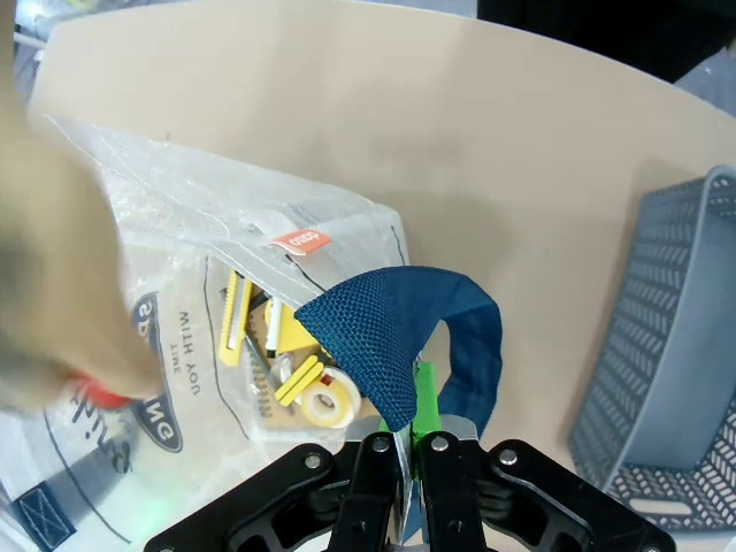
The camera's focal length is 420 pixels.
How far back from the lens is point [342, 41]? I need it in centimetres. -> around 39.6 cm
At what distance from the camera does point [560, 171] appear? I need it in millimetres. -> around 353 mm
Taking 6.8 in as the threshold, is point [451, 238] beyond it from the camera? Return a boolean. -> true
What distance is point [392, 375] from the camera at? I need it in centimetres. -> around 11.2 cm
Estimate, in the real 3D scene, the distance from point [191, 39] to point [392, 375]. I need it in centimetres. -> around 52.9 cm
